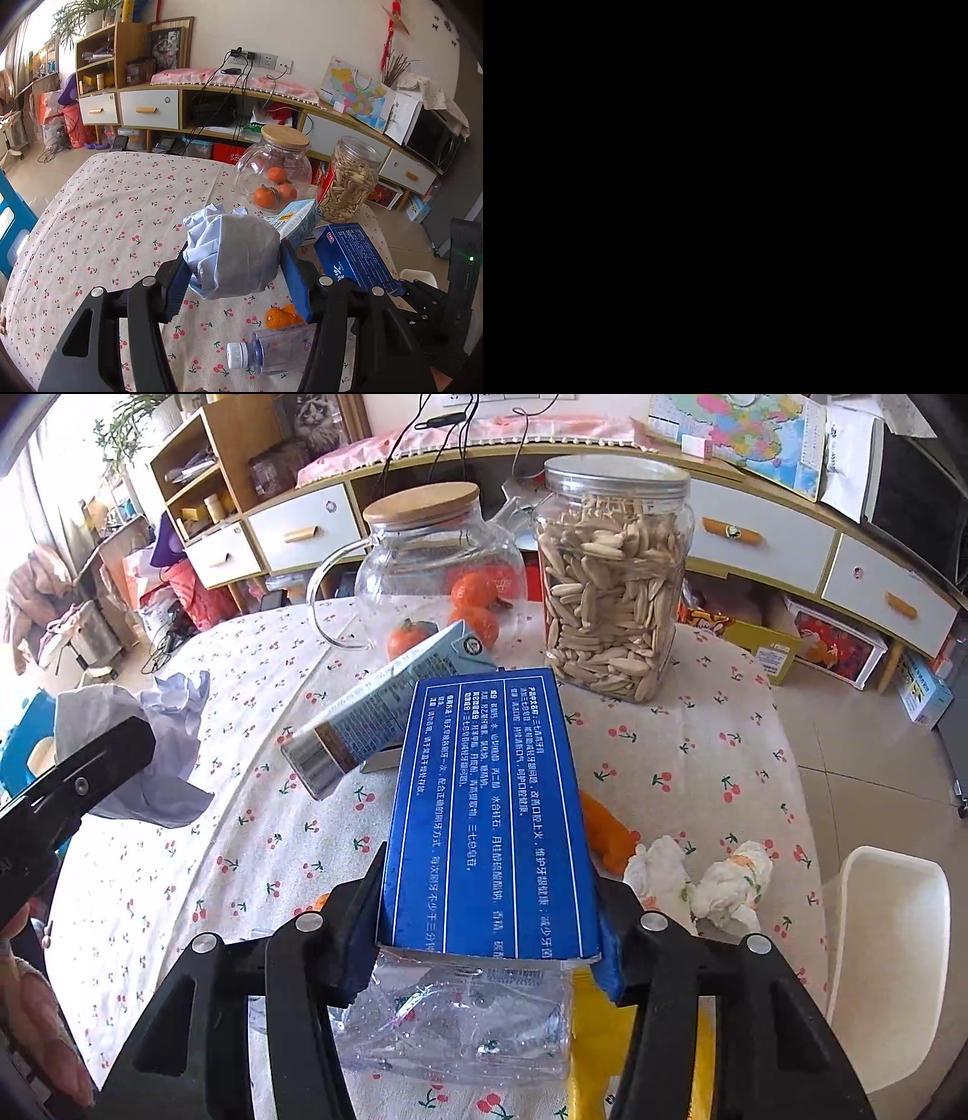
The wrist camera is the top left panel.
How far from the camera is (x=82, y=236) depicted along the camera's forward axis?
9.04 inches

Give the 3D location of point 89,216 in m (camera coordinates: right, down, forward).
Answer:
(-0.273, 0.030, 0.260)

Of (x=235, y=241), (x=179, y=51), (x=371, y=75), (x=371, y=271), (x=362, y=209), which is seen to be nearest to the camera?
(x=235, y=241)

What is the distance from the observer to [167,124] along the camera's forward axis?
2.665ft

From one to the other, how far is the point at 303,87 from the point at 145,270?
0.903m

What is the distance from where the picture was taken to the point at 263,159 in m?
0.294

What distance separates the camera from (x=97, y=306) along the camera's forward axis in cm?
5.1

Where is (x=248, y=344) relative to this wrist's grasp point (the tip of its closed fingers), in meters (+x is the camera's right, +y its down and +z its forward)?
(0.012, 0.109, 0.014)

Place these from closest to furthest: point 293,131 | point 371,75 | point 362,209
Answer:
point 293,131 < point 362,209 < point 371,75

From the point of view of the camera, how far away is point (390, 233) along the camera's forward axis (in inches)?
30.11

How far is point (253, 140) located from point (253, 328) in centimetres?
71.9

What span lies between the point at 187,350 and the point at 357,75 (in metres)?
1.200

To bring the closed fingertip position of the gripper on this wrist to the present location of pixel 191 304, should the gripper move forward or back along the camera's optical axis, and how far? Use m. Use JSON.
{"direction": "forward", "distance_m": 0.067}

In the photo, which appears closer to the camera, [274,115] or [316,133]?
[316,133]

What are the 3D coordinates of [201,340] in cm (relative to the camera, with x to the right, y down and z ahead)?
(-4.2, 16.4, 16.6)

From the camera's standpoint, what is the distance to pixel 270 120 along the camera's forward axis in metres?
0.808

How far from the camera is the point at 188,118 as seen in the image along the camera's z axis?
0.823 meters

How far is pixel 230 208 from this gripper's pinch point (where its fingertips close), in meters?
0.196

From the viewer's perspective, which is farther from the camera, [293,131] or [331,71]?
[331,71]

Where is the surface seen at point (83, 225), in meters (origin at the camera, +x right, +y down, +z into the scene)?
(-0.274, 0.046, 0.244)

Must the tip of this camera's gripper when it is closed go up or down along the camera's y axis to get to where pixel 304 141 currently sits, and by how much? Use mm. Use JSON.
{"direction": "up", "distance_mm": 130}

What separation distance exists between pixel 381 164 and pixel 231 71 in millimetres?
871

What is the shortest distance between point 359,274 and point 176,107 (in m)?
0.882

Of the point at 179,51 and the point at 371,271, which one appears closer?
the point at 371,271

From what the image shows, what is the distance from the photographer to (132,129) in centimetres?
87.3

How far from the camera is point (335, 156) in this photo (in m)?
0.276

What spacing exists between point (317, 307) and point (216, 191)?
0.984 ft
